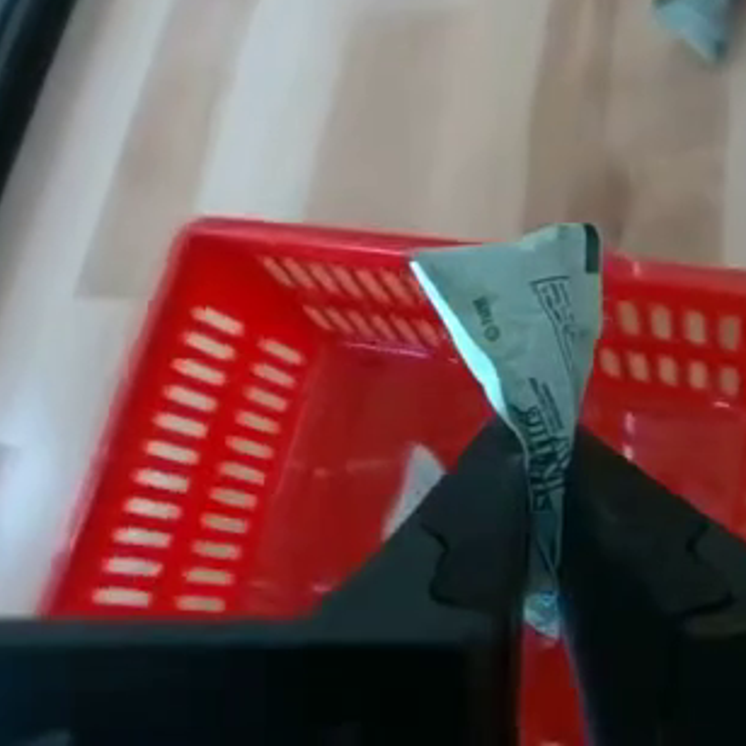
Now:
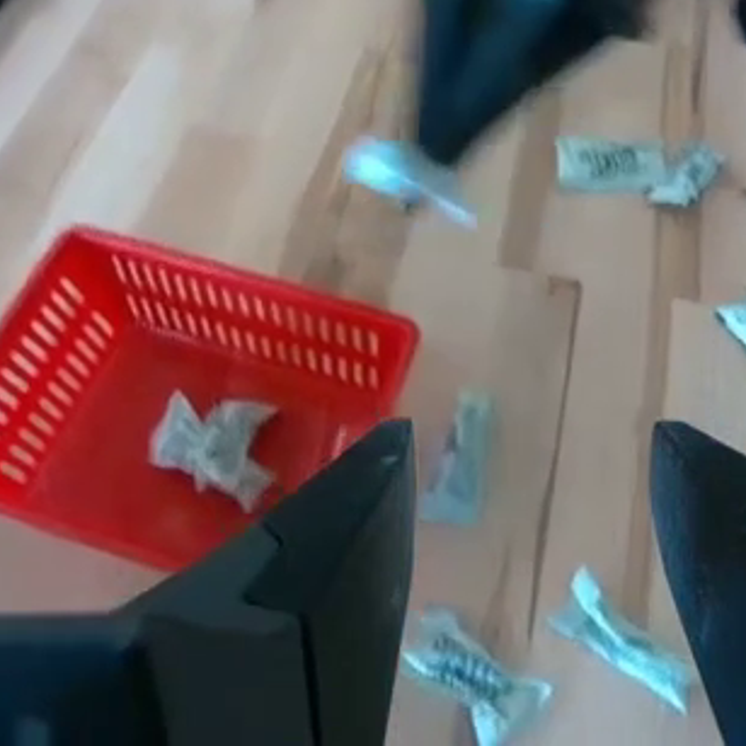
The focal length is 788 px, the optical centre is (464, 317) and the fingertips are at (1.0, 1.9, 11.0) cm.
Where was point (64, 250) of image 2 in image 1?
[187, 262]
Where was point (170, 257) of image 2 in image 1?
[343, 242]
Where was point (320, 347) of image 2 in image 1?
[623, 344]
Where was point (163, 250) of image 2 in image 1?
[328, 233]
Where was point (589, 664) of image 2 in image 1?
out of view
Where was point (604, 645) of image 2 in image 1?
out of view
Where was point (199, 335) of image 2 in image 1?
[425, 346]
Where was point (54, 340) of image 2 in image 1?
[210, 399]
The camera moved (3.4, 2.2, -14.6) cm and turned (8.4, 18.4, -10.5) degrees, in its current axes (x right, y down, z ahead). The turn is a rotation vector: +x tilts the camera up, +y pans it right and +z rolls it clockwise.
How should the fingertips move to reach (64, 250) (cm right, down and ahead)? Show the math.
Same point in image 1: (187, 262)
Lens distortion: small
Corrected for the turn = (187, 262) rotated by (-8.4, -18.4, 10.5) degrees = (-135, 294)
Shift in x = -135 - 64 = -199 px
Pixels from centre = -135 - 464 = -599 px
Depth = (focal length × move right - pixels from centre × move ahead) / shift = (788 × 3.4 - (-599) × (-14.6)) / (-199) = (2679.2 - 8745.4) / (-199) = -6066.2 / (-199) = 30.5 cm
Right of the camera = (x - centre x) × depth / focal length = (64 - 464) × 30.5 / 788 = -15.5 cm
Down from the camera = (y - centre y) × depth / focal length = (250 - 317) × 30.5 / 788 = -2.6 cm
From the fingertips = (right, down, depth) - fingertips = (-15.5, -2.6, 30.5) - (1.0, 1.9, 11.0) = (-16.5, -4.5, 19.5) cm
Would the fingertips close on that exact spot? no
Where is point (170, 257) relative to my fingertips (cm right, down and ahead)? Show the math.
Same point in image 1: (343, 242)
Lens distortion: small
Corrected for the turn = (343, 242) rotated by (-8.4, -18.4, 10.5) degrees = (70, 308)
Shift in x = 70 - 170 = -100 px
Pixels from centre = 70 - 464 = -394 px
Depth = (focal length × move right - pixels from centre × move ahead) / shift = (788 × 3.4 - (-394) × (-14.6)) / (-100) = (2679.2 - 5752.4) / (-100) = -3073.2 / (-100) = 30.7 cm
Right of the camera = (x - centre x) × depth / focal length = (170 - 464) × 30.7 / 788 = -11.5 cm
Down from the camera = (y - centre y) × depth / focal length = (257 - 317) × 30.7 / 788 = -2.3 cm
From the fingertips = (right, down, depth) - fingertips = (-11.5, -2.3, 30.7) - (1.0, 1.9, 11.0) = (-12.5, -4.2, 19.7) cm
Would the fingertips close on that exact spot? no
